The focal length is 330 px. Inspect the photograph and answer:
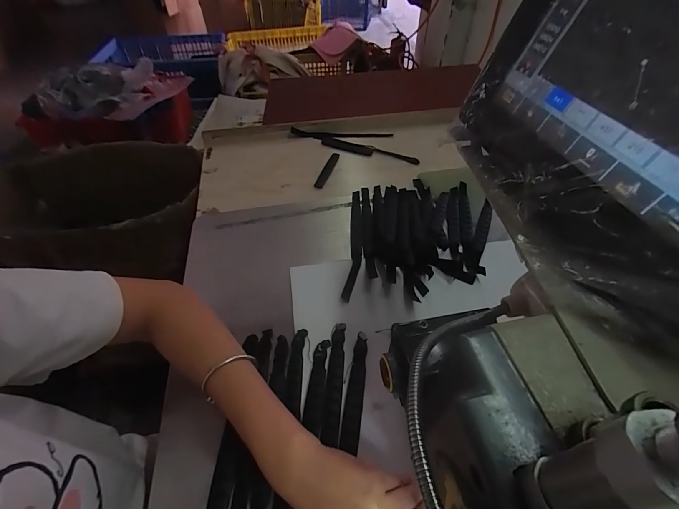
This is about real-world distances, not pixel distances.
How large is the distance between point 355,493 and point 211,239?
1.306ft

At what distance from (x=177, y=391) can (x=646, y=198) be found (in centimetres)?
49.0

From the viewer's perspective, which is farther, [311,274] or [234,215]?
[234,215]

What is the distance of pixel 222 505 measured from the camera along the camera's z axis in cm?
29.0

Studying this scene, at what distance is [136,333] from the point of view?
32.6cm

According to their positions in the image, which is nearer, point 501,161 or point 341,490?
point 501,161

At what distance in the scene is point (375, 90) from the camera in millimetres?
1212

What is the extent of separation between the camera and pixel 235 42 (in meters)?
2.00

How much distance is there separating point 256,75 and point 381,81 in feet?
2.39

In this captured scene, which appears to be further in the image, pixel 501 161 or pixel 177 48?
pixel 177 48

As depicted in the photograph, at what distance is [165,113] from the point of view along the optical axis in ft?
3.35

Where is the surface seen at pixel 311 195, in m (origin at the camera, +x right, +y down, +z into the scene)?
(-0.051, -0.106, 0.594)

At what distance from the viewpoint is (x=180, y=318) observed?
0.33 meters

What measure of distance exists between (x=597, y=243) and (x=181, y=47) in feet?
7.51

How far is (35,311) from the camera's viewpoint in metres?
0.24

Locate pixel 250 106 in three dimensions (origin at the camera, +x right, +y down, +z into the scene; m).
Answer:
(-0.348, -0.579, 1.293)

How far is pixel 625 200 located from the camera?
5.93 inches

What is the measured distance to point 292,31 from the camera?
86.36 inches

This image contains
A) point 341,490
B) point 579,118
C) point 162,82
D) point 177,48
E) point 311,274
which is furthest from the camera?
point 177,48

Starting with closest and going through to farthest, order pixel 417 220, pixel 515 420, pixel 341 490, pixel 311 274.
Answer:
pixel 515 420, pixel 341 490, pixel 311 274, pixel 417 220

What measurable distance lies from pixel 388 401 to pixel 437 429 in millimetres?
231

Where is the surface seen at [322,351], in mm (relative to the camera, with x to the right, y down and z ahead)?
(-20, 113, 386)

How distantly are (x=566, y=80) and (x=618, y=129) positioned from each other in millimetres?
46
